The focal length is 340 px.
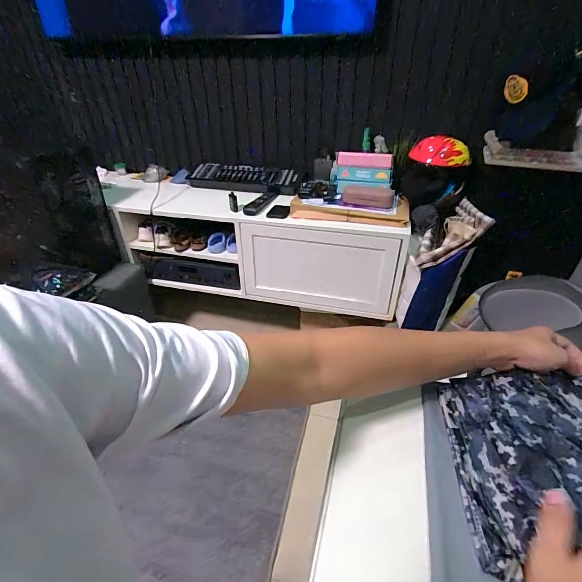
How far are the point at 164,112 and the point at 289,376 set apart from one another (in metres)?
1.448

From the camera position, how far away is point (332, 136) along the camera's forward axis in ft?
4.677

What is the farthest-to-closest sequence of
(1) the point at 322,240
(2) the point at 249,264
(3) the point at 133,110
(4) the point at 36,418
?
(3) the point at 133,110
(2) the point at 249,264
(1) the point at 322,240
(4) the point at 36,418

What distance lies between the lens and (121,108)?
1.446 m

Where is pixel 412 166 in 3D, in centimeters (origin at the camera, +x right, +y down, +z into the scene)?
(40.0, -41.0, 113.1)

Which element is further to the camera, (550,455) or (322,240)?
(322,240)

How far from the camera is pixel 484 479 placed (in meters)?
0.356

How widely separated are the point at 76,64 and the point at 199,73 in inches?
19.97

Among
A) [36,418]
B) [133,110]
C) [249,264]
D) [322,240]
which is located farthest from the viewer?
[133,110]

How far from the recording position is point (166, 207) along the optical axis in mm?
1244

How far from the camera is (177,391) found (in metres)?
0.253

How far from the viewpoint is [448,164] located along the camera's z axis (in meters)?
1.089

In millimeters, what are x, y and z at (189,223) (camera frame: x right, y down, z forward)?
(-383, -256, 1293)

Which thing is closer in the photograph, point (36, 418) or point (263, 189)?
point (36, 418)

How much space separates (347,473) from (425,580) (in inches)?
4.16

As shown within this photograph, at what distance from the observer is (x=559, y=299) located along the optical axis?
868 mm

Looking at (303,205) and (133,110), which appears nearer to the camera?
(303,205)

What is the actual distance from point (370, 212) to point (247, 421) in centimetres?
83.6

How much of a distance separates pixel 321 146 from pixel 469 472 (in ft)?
4.534

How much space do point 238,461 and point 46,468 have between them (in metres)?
1.028

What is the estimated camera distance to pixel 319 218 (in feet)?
3.729

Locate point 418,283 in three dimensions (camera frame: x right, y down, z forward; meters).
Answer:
(0.406, -0.023, 1.089)

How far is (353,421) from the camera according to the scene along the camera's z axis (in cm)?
41.5
